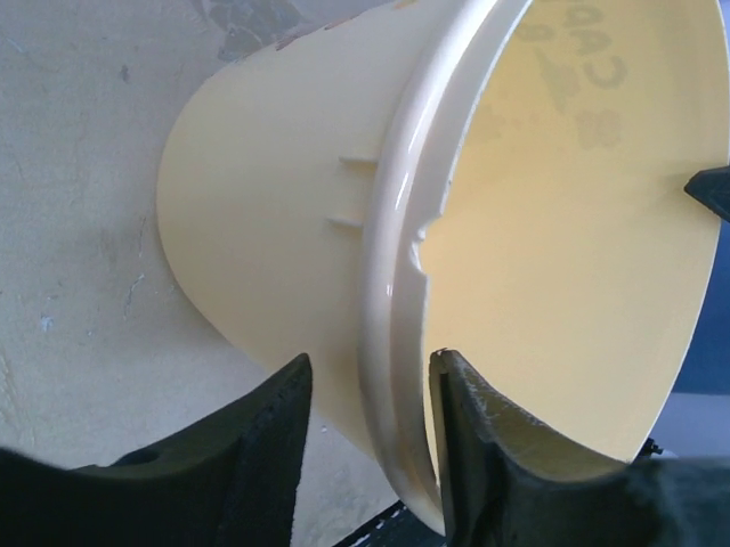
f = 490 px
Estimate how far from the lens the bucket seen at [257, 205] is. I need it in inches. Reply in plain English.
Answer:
The camera is 7 inches from the bucket seen at [257, 205].
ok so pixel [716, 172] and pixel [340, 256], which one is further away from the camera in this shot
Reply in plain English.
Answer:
Pixel [716, 172] is the farther one.
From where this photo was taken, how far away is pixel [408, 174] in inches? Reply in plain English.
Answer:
Roughly 5 inches from the viewpoint.
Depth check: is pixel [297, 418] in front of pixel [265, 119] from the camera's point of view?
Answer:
yes
